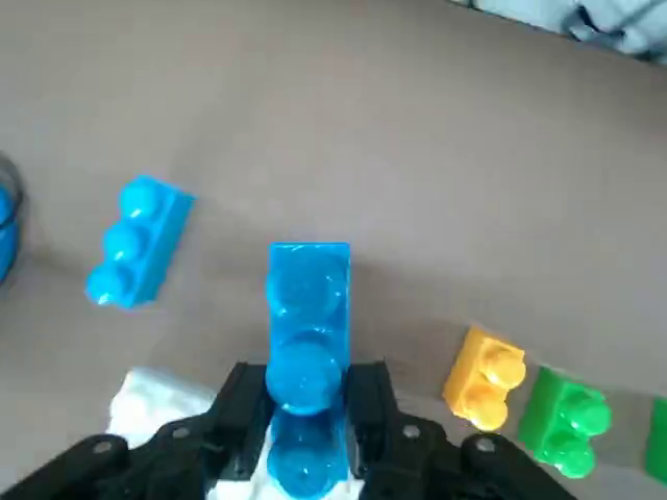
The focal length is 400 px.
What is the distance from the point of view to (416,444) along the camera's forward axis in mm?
96

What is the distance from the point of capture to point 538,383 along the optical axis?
325 millimetres

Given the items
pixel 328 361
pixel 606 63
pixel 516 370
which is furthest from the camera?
pixel 606 63

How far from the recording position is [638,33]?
0.997ft

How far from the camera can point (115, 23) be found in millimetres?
327

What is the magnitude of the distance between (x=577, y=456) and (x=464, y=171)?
0.728ft

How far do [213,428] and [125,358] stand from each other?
275 millimetres

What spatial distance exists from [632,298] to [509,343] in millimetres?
106

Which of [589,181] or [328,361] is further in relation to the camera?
[589,181]

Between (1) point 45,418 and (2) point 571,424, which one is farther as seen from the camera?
(1) point 45,418

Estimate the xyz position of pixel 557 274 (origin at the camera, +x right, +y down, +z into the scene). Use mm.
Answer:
(178, 16, 325)

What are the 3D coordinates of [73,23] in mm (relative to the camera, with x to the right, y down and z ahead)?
(-216, -190, 328)

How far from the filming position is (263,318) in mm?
331

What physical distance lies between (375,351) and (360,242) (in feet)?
0.296

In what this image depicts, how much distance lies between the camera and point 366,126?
325 millimetres

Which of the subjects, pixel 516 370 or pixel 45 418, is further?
pixel 45 418

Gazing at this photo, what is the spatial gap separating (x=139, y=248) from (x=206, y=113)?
125 millimetres

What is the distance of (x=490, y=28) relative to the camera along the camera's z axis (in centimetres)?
32.0

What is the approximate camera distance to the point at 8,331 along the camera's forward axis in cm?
33.7

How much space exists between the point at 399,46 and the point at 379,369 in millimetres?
280

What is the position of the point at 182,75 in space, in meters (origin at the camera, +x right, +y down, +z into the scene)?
(-0.126, -0.146, 0.327)

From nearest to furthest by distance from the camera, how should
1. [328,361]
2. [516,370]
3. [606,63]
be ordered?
1. [328,361]
2. [516,370]
3. [606,63]

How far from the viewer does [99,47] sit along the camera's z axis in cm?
32.8
